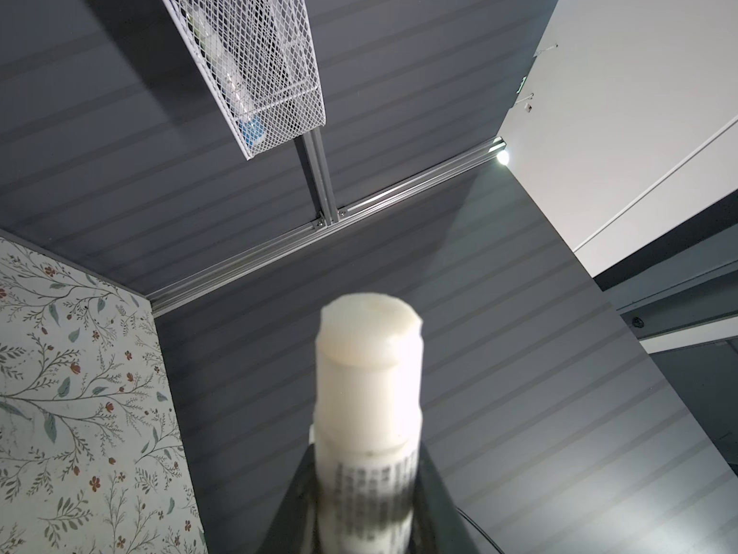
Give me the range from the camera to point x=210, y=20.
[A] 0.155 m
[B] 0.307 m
B
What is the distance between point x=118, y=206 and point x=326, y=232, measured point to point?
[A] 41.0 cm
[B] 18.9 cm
A
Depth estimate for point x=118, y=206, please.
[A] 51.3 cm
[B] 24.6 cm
A
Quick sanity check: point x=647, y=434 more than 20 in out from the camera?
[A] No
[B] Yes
B
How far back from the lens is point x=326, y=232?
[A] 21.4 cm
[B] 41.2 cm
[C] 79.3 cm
C
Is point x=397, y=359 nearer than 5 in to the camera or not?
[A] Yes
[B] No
A
